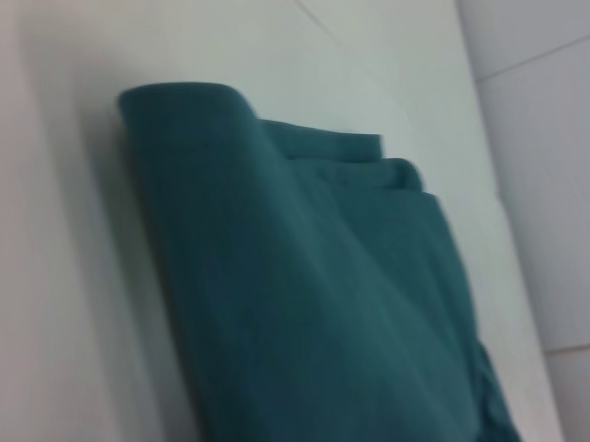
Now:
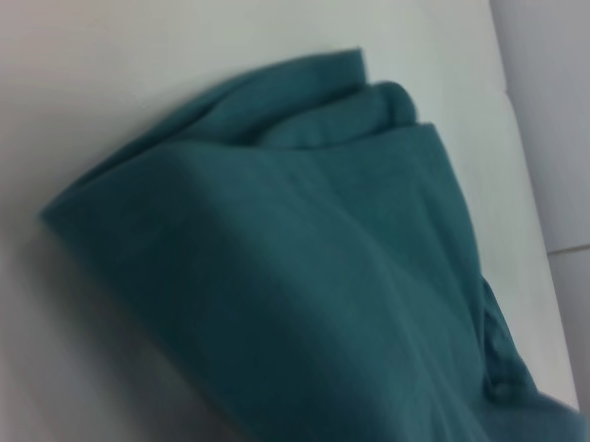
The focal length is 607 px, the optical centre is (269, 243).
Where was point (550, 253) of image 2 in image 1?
[546, 353]
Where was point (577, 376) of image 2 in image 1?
out of view
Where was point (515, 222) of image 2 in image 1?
[511, 324]
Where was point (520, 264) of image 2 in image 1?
[518, 367]
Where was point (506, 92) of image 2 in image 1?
[498, 193]
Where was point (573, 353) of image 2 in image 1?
out of view
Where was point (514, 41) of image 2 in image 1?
[505, 146]
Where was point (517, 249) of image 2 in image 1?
[514, 351]
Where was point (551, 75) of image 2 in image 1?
[541, 179]
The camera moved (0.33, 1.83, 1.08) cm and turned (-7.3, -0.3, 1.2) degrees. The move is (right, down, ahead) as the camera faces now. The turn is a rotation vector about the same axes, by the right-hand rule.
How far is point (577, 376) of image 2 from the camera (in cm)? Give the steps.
Same point in image 1: out of view, so can't triangulate
Depth ≈ 73.1 cm
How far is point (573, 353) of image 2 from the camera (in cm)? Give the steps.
Same point in image 1: out of view, so can't triangulate
Depth ≈ 73.6 cm
